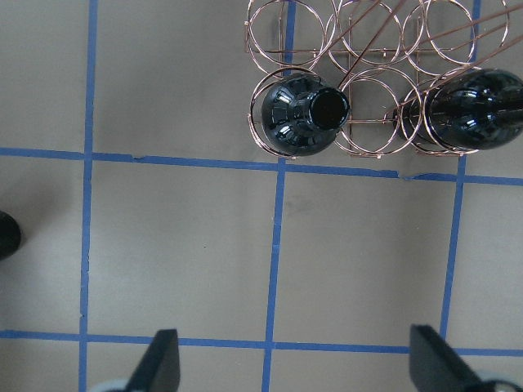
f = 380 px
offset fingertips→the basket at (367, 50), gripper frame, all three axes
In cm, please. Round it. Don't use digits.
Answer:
Right twelve centimetres; up twenty-one centimetres; forward thirty-three centimetres
